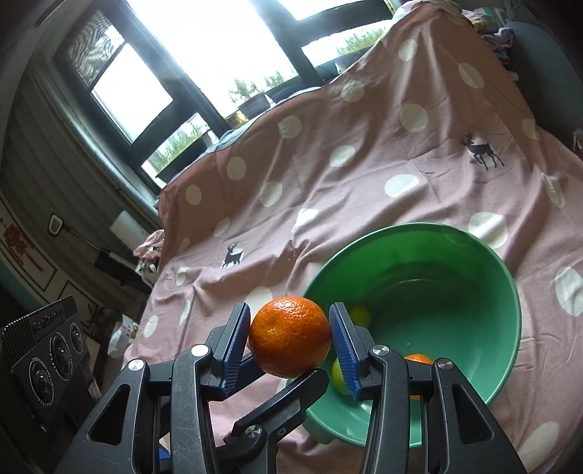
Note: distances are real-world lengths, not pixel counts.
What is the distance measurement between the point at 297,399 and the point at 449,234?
196 millimetres

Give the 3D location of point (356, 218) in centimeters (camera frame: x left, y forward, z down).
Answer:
(-11.2, 37.1, -5.4)

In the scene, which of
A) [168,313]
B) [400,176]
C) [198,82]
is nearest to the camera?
[400,176]

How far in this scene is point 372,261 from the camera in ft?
0.806

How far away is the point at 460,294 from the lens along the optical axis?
18.8cm

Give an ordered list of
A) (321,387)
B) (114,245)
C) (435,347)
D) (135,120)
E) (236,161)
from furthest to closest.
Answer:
1. (114,245)
2. (135,120)
3. (236,161)
4. (435,347)
5. (321,387)

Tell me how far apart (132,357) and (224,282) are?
1.301 feet

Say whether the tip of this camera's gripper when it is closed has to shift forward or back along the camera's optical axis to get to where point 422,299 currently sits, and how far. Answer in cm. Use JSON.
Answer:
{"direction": "forward", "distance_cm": 9.0}

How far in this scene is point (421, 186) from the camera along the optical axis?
0.323 metres

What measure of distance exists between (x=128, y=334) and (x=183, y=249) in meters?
0.677

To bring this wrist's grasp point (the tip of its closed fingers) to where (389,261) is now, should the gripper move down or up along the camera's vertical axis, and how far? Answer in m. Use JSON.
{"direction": "up", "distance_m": 0.024}

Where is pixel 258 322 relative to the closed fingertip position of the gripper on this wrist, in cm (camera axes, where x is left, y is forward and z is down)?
(1.8, -1.5, 0.1)

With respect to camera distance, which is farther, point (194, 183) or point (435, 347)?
point (194, 183)

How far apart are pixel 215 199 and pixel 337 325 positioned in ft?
2.185

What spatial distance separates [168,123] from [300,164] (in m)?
1.066

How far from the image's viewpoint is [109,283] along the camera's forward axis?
165.8 centimetres

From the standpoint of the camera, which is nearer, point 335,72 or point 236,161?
point 236,161

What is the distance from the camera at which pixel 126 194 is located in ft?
3.492

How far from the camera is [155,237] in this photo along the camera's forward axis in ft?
2.788

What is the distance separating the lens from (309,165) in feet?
1.711

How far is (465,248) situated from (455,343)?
0.095 metres

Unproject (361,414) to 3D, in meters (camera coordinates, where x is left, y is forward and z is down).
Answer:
(-0.070, 0.170, 0.160)

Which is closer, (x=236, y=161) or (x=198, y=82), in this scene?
(x=236, y=161)

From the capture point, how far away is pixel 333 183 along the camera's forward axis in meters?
0.469

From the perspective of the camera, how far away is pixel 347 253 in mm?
239

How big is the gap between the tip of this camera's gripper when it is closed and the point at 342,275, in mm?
130

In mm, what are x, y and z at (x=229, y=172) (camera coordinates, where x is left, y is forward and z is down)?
(185, 637, -236)
